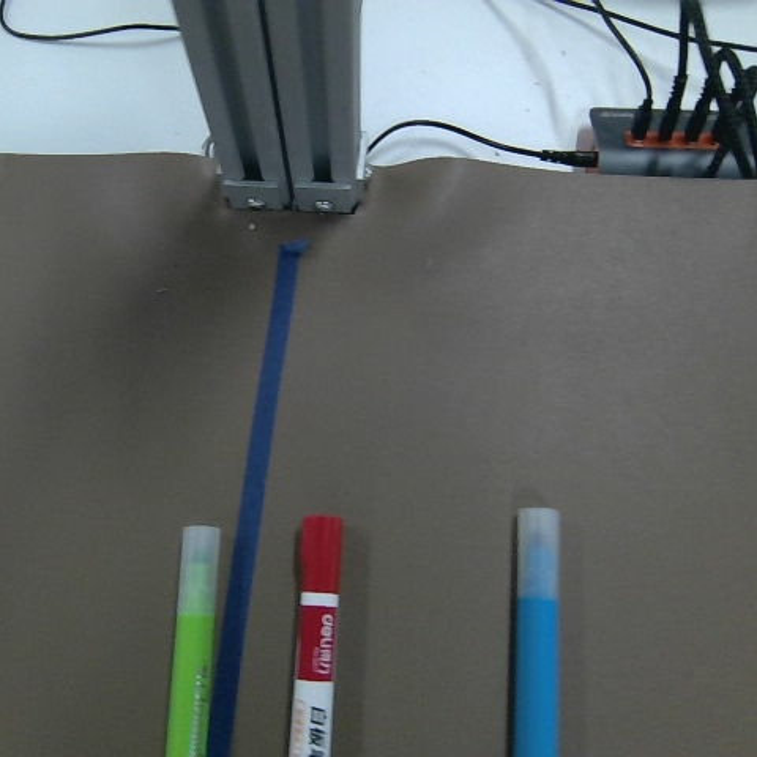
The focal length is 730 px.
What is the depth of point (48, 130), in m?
0.53
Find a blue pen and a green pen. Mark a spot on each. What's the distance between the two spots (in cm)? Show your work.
Blue pen: at (536, 626), depth ≈ 28.0 cm
Green pen: at (201, 540), depth ≈ 30.4 cm
Offset in the image plane ≈ 13.5 cm
Depth offset = 30.4 − 28.0 = 2.4 cm
Distance = √(offset in the image plane² + depth offset²) = √(13.5² + 2.4²) = 13.7 cm
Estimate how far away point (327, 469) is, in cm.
32.0
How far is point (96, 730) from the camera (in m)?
0.30
